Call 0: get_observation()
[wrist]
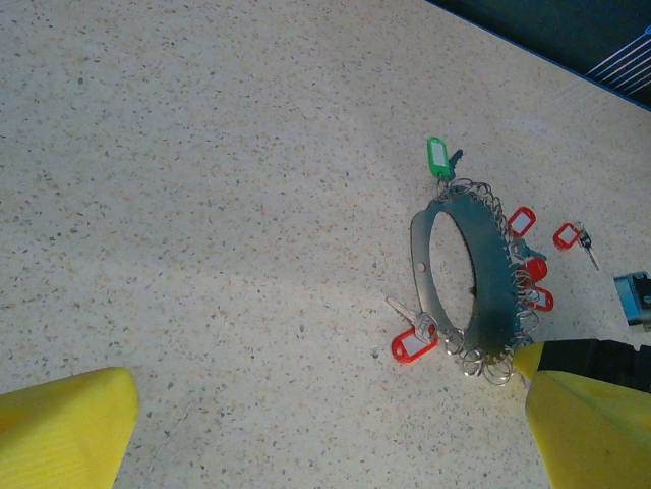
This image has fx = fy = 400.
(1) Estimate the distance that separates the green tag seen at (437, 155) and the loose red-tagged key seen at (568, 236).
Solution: 19.5 centimeters.
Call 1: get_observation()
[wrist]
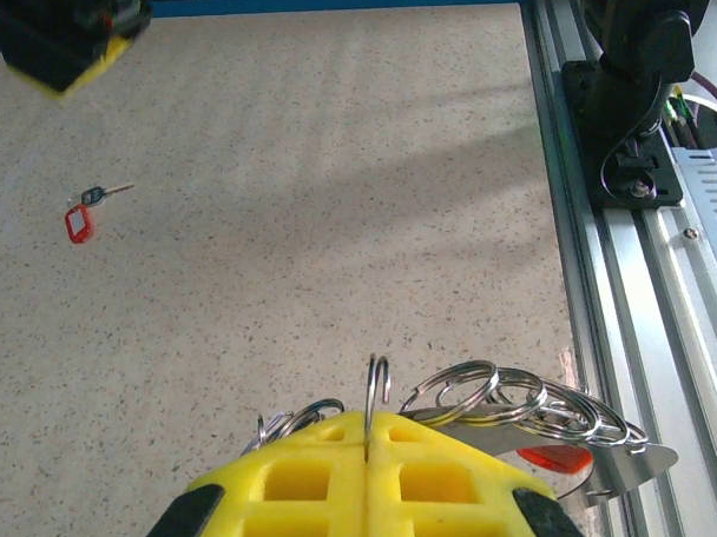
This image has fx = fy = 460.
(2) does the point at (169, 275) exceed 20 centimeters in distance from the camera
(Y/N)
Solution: Y.
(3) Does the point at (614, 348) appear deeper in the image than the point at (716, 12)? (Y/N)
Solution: N.
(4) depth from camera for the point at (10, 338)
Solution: 36.1 centimeters.
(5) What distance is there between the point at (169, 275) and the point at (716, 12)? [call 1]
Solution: 65.6 centimeters.
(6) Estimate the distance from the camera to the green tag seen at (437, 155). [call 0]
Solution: 40.6 centimeters.
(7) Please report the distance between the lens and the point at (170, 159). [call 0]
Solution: 28.6 centimeters.
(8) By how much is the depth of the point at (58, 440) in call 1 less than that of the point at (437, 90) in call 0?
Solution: 13.1 centimeters.
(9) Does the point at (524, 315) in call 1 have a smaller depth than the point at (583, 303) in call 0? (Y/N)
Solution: Y.
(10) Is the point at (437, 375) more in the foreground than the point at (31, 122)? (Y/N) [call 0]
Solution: N.
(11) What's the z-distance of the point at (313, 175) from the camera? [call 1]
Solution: 43.2 centimeters.
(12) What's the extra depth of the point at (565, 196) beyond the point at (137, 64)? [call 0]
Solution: 18.9 centimeters.
